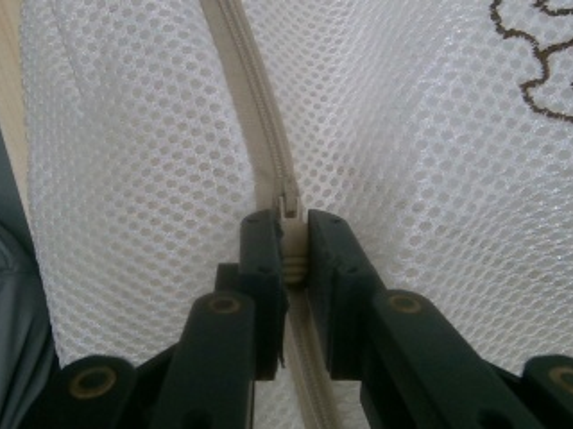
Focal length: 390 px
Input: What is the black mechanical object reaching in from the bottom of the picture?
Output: It is a gripper with two jaws.
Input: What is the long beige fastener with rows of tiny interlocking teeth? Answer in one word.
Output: Zipper
Input: Which has more distance from the camera: pixel (475, 174) or pixel (52, 310)?
Output: pixel (475, 174)
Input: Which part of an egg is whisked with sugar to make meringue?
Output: The egg white is whisked with sugar to make meringue.
Input: Camera-wise, pixel (441, 127) or pixel (319, 279), which is closer?
Output: pixel (319, 279)
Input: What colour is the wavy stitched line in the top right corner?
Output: The wavy stitched line is brown.
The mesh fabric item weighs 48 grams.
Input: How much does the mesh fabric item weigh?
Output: The mesh fabric item weighs 48 grams.
Input: Find the distance between pixel (65, 49) and the camera. Answer in cm. No need to be exact. Say it as you would aloud.
Output: ten centimetres
Input: Let me know the depth of the zipper seen at (255, 99). Answer in cm. No need to be exact. Say it as you would aloud.
Output: ten centimetres
